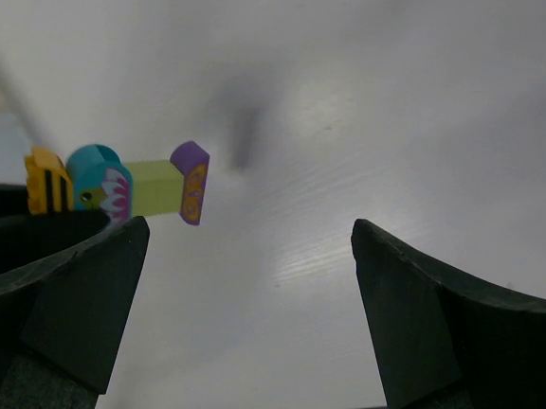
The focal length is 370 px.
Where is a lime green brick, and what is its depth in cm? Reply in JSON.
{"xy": [157, 179], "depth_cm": 24.8}
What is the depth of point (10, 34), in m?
0.46
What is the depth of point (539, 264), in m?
0.25
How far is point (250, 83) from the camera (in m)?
0.32
